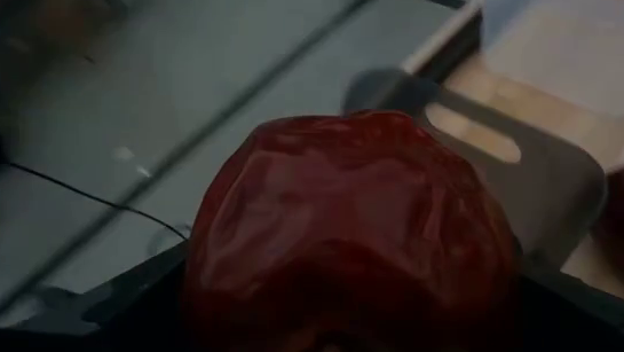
Estimate depth: the dark red apple-like fruit at pixel (x=349, y=250). Use meters.
Roughly 0.065 m.

What is the distance between the dark red apple-like fruit at pixel (x=349, y=250) and point (x=25, y=295), measured point to point, in meters?
Close to 1.693 m.

In this picture, how far from the camera is point (x=151, y=92), in meters?
Maybe 1.780 m.

Any idea how far point (x=595, y=109) is from point (x=231, y=176), in meters?
Roughly 0.297 m in a straight line.

What's the depth to point (x=595, y=109), in meters?
Depth: 0.271 m.

distance camera point (x=321, y=282)
Use meters.
0.065 m from the camera.

